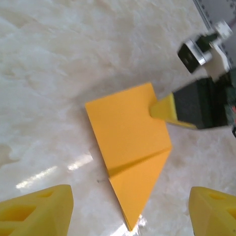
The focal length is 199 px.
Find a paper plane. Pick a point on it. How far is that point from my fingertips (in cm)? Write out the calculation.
Where the fingertips would meet: at (131, 195), depth ≈ 9.4 cm
Paper plane: at (128, 146), depth ≈ 25.2 cm
Forward = object depth - fingertip depth = 25.2 - 9.4 = 15.8 cm
Right of the fingertips ≈ -0.2 cm
Down from the fingertips ≈ -0.4 cm
Straight-line distance = sqrt(forward^2 + right^2 + down^2) = sqrt(15.8^2 + (-0.2)^2 + (-0.4)^2) = 15.8 cm
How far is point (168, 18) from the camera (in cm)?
47.4
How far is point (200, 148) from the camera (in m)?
0.406
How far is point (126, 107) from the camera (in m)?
0.254
